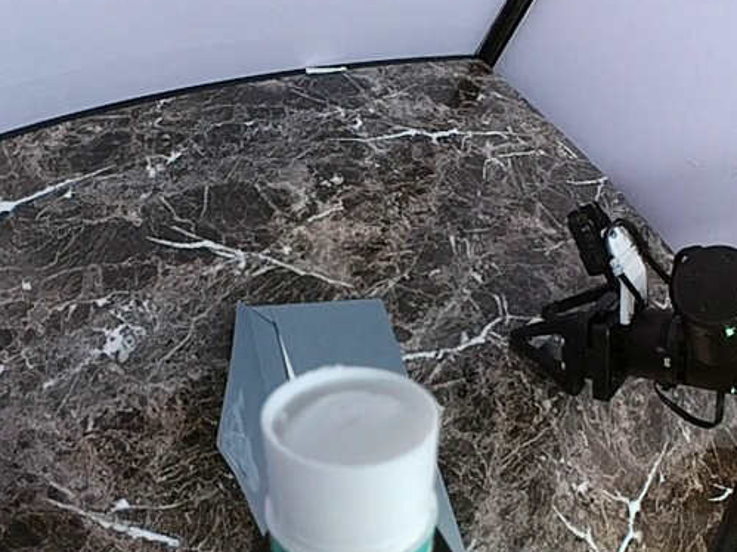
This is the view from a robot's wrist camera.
depth difference (pixel 186,247 farther than the bench @ 58,306) (centimeters) = 6.9
pixel 40,357 depth (centimeters) = 28.7
pixel 622,266 distance to camera (centimeters) = 35.5
estimated depth of pixel 702,518 (centimeters) = 40.3
